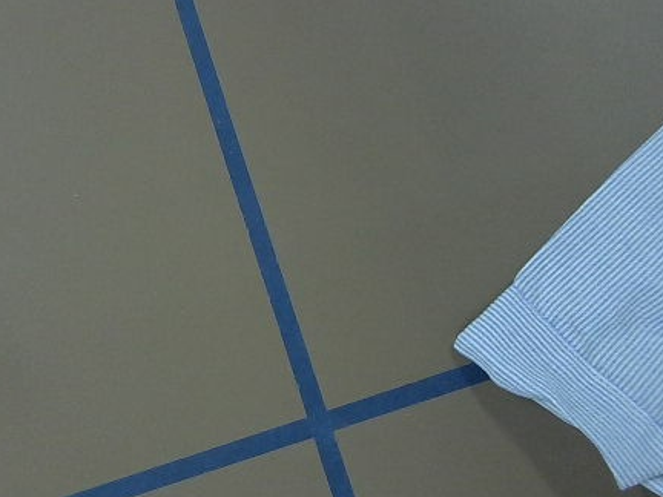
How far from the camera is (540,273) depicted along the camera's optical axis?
358 mm

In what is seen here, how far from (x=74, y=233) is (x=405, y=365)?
0.604 feet

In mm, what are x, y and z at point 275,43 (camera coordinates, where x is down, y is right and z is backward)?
(-112, -30, -385)

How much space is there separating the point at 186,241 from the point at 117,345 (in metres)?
0.063

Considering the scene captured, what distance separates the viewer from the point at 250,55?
1.261 feet

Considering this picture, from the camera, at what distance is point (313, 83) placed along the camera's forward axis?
38.1 centimetres

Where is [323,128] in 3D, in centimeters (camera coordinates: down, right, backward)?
(-6.4, -0.5, -37.6)

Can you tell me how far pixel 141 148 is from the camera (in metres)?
0.376

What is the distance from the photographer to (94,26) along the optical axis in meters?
0.389

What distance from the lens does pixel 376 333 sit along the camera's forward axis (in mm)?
357

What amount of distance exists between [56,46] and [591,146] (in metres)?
0.292

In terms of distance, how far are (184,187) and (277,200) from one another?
0.162 ft

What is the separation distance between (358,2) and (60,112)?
17.3 cm

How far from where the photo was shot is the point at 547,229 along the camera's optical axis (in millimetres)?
366

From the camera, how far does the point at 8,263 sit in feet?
1.199

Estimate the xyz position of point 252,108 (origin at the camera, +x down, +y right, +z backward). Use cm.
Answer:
(-7.5, -4.2, -37.9)

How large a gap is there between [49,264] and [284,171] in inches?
5.22

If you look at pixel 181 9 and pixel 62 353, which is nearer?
pixel 62 353

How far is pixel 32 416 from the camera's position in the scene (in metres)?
0.352

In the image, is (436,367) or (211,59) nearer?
(436,367)

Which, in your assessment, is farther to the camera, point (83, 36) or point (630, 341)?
point (83, 36)
